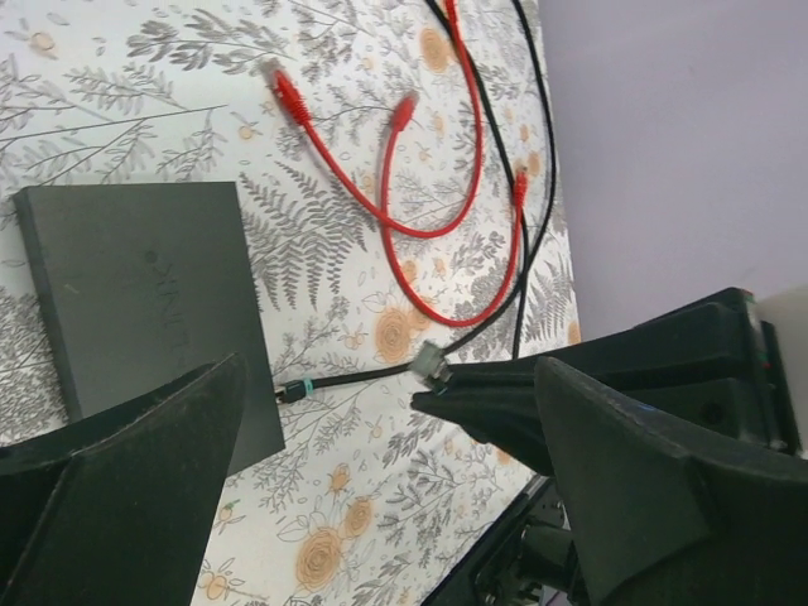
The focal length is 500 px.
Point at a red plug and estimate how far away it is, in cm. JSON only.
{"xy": [275, 78], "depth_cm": 32.3}
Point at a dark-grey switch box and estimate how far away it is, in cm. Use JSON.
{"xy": [142, 272], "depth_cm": 23.6}
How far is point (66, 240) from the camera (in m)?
0.213
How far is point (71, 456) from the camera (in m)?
0.073
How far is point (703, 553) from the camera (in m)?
0.068
